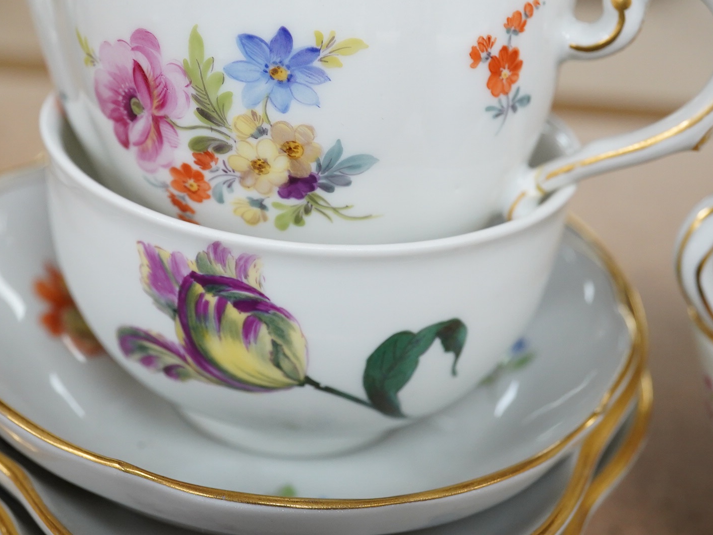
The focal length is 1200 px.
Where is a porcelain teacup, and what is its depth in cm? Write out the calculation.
Location: (293, 307)
Endpoints: (68, 283), (518, 334)
Size in pixels = √((518 - 68)² + (334 - 283)²) = 453 px
Real size ≈ 8.1 cm
Depth = focal length × real size / size in pixels = 1200 × 8.1 / 453 = 21.5 cm
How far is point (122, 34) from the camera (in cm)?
21.0
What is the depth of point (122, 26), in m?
0.209
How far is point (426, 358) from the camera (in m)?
0.215
